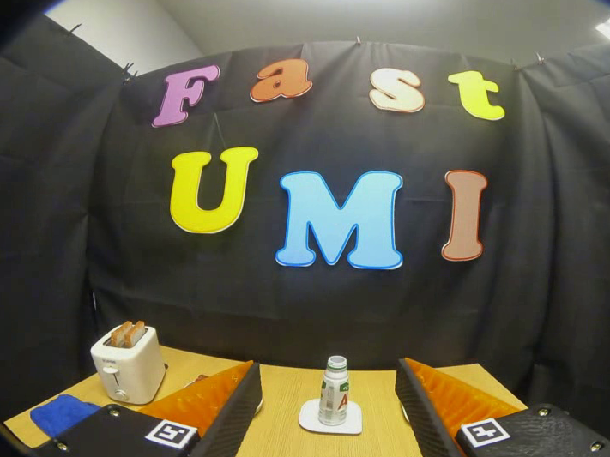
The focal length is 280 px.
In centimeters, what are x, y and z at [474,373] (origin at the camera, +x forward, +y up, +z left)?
(64.0, -50.5, -51.5)

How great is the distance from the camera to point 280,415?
1.618 ft

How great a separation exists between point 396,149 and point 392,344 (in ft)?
2.30

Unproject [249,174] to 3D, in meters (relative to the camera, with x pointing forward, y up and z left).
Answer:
(0.901, 0.205, 0.185)

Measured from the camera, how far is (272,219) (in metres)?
0.87

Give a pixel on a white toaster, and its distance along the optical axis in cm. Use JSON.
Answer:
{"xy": [128, 363], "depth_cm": 45.1}

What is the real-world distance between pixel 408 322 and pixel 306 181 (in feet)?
1.93

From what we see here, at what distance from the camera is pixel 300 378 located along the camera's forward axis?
2.281 feet

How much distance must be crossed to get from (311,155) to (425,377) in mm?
842

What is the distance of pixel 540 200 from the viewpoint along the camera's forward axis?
0.70 metres

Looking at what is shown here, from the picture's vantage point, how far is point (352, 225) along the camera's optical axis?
81.8 centimetres

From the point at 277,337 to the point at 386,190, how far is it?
0.62 m

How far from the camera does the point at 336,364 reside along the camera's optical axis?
468mm

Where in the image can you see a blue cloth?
(64, 415)

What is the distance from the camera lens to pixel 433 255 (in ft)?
2.54

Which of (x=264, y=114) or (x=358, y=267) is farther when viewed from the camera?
(x=264, y=114)

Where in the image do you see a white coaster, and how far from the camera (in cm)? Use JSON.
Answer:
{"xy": [330, 429], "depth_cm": 43.1}

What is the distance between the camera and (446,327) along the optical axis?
0.74 metres

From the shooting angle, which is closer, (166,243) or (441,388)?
(441,388)

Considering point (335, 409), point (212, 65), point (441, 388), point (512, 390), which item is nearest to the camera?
point (441, 388)
